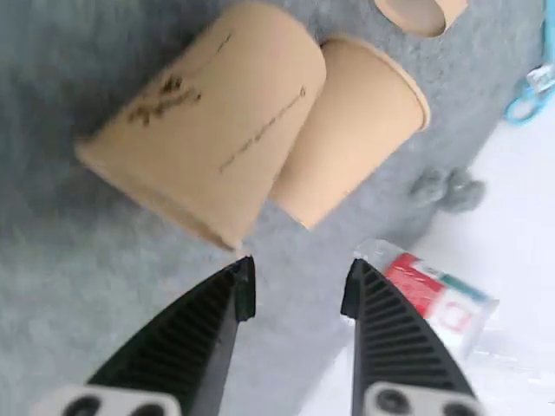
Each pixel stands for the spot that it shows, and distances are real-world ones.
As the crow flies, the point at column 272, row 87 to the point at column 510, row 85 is 48 centimeters.
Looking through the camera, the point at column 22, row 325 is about 18 centimeters away.
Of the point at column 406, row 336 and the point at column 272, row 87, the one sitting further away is the point at column 272, row 87.
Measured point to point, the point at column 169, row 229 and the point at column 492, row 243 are 51 centimeters apart.
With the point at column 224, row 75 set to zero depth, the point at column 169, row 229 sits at 7 centimeters.
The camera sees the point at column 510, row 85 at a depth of 51 centimeters.
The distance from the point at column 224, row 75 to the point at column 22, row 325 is 14 centimeters.
